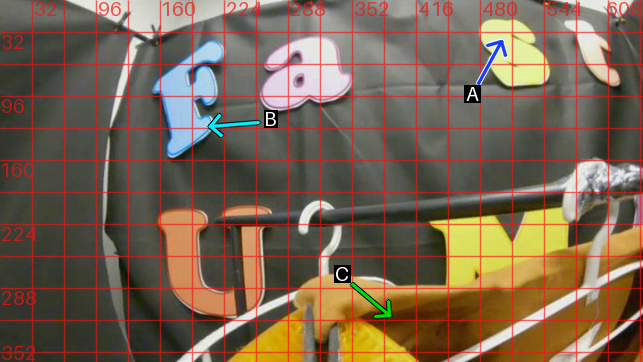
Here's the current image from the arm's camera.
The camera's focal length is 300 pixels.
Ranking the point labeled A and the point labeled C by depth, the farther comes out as the point labeled A.
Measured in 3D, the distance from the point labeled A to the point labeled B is 0.75 meters.
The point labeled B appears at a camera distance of 0.65 meters.
